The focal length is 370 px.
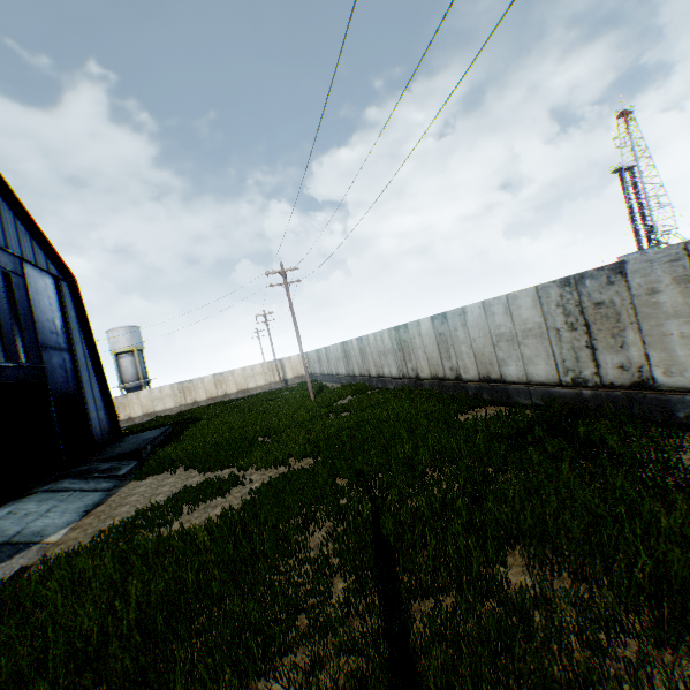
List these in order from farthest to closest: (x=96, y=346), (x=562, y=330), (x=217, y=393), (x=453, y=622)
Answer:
1. (x=217, y=393)
2. (x=96, y=346)
3. (x=562, y=330)
4. (x=453, y=622)

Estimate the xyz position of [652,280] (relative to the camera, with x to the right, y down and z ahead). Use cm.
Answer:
(638, -134, 774)

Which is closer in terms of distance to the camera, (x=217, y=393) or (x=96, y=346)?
(x=96, y=346)

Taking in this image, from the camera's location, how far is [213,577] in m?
6.05

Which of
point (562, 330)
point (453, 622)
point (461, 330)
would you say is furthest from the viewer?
point (461, 330)

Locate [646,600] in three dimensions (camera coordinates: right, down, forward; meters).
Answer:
(3.09, 2.62, 3.89)

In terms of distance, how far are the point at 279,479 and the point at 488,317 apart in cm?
862

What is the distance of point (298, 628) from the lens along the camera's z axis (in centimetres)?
466

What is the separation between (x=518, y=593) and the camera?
4217 mm

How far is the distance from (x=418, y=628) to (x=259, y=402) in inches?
1133

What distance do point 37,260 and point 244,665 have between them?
23.2m

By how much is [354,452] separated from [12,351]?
1518cm

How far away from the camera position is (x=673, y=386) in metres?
7.85

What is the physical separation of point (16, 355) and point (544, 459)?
19847mm

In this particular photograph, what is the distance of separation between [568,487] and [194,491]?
31.3 feet

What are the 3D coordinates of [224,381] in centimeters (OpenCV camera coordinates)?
(-1521, 464, 4612)

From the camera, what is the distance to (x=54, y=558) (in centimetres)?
839

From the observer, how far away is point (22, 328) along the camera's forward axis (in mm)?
16403

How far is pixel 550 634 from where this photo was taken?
3.68m

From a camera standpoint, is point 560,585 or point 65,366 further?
point 65,366

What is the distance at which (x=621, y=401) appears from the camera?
896cm

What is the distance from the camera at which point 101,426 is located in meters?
23.2

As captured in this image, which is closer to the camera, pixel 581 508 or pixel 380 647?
pixel 380 647
